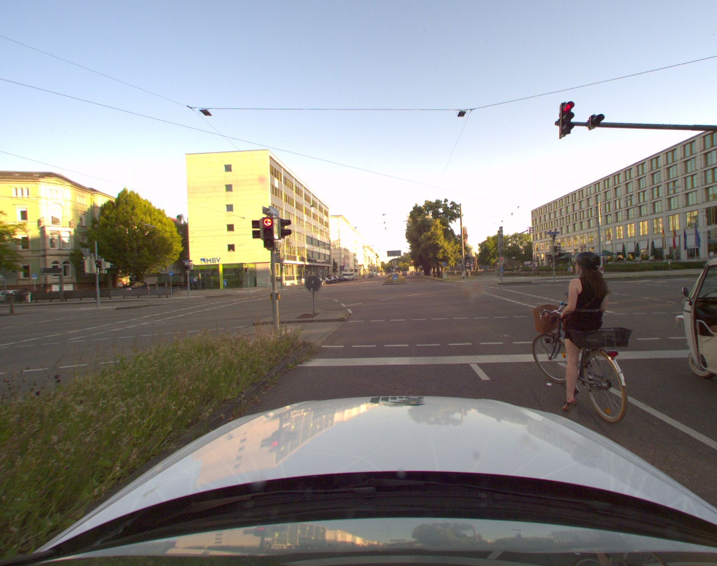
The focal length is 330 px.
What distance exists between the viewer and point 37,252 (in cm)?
5001

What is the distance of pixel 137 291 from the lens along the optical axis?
3522cm

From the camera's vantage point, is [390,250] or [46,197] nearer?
[390,250]

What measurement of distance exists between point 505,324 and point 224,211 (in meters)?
56.1

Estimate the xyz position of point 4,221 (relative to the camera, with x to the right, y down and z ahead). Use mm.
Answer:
(-47281, -8255, 49596)

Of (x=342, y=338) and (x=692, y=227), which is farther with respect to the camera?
(x=692, y=227)

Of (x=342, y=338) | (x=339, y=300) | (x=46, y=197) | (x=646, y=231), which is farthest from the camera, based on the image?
(x=646, y=231)

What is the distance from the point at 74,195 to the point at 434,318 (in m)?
63.0

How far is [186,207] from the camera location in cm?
5787

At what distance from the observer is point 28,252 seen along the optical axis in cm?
4990

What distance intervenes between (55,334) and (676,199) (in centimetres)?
8464

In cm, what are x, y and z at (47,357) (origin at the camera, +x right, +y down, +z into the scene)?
(-753, 178, 900)

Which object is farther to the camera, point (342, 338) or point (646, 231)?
point (646, 231)

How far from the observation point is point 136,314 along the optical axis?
18.8 metres

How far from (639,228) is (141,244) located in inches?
3682

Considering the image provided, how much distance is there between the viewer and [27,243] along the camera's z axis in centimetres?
4786

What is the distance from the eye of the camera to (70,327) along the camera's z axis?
15.6m

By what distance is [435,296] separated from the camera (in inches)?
772

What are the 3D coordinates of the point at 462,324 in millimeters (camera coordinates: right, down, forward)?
(3125, 1210, 9471)

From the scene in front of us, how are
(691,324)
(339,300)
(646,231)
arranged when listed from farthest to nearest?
(646,231) > (339,300) > (691,324)

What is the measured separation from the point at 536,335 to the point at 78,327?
17.7 metres

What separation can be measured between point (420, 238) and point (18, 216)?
60.7 m

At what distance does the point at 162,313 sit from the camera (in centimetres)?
1881
